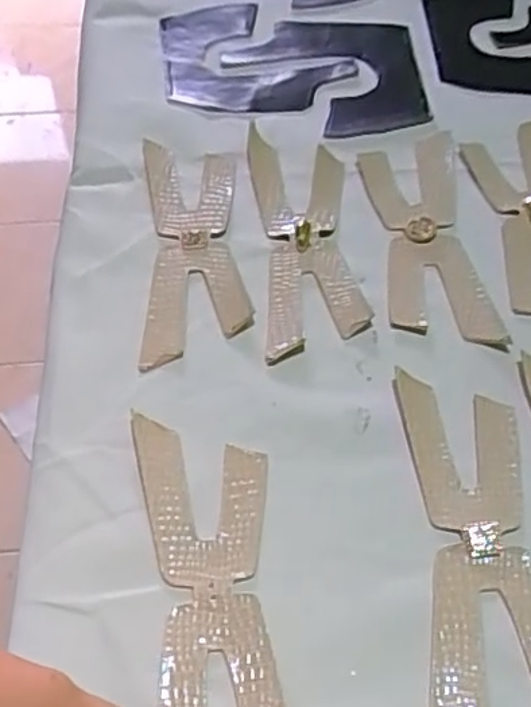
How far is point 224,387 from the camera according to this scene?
0.520m

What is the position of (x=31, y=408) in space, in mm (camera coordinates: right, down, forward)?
(-420, 101, 1368)

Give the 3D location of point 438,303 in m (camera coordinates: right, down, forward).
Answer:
(0.124, -0.034, 0.558)

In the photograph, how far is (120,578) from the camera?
0.433 m

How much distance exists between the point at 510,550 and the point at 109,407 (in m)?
0.269

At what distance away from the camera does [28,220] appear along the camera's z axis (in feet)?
5.649

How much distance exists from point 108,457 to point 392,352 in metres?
0.208

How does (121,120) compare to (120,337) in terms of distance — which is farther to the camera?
(121,120)

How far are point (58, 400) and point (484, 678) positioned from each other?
12.58 inches

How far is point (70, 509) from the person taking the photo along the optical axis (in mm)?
464

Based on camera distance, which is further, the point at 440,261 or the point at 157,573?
the point at 440,261

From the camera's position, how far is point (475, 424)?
49.5 centimetres

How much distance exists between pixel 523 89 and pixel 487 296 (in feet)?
0.864

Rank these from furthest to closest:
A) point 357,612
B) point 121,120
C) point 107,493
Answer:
point 121,120 > point 107,493 > point 357,612

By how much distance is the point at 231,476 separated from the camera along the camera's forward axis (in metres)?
0.478

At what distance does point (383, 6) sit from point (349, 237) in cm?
31.3

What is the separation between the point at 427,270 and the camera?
0.584 metres

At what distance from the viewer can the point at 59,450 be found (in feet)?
1.610

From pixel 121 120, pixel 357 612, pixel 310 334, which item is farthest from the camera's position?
pixel 121 120

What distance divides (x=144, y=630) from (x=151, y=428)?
13.4 cm

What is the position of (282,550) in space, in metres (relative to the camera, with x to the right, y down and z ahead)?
(0.010, 0.116, 0.441)

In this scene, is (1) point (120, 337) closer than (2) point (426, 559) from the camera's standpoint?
No

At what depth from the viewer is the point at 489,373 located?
52.2cm
